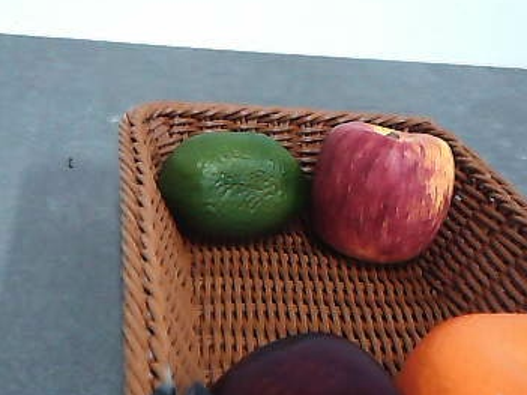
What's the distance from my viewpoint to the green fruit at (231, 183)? ~13.6 in
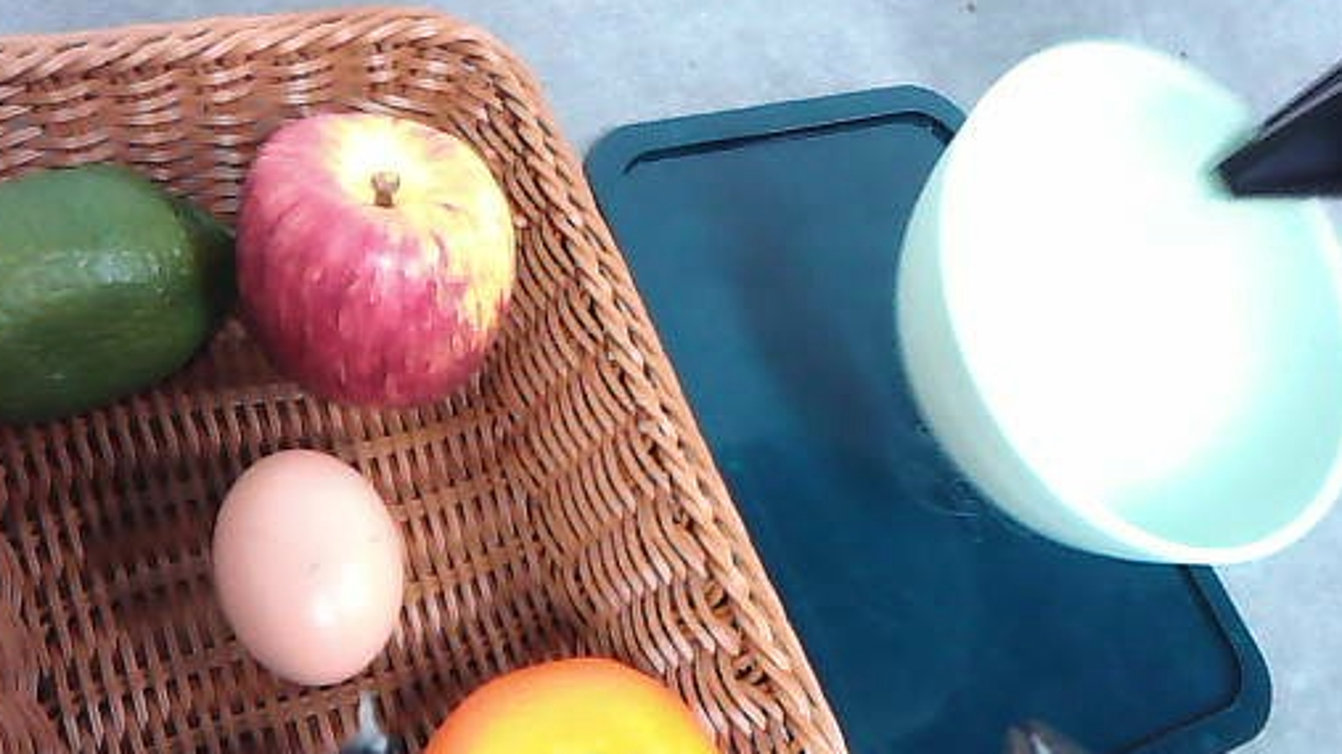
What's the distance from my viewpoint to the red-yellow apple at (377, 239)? ~11.4 in
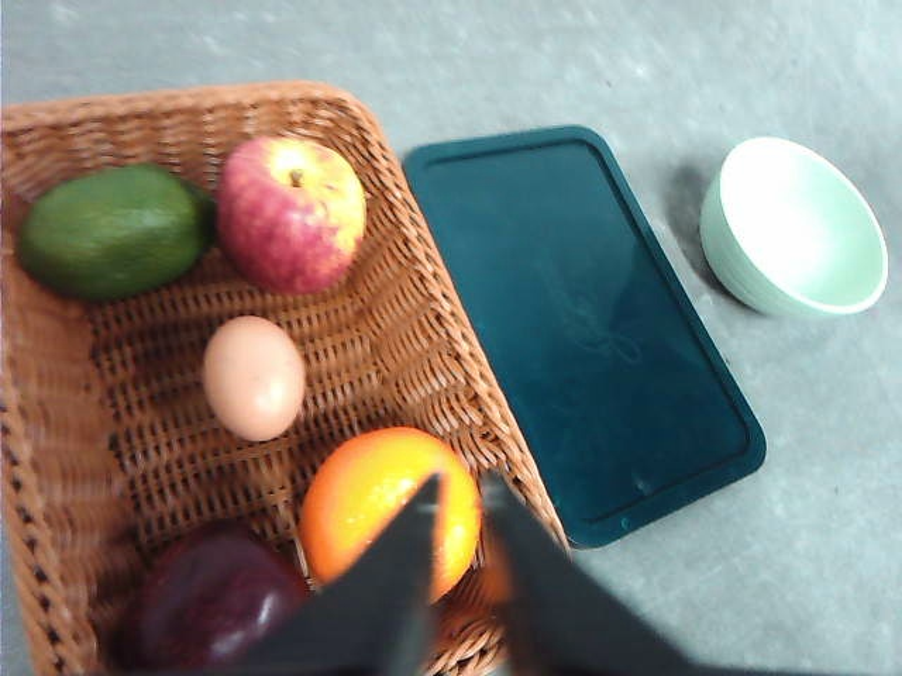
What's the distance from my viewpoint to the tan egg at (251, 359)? ~11.3 in
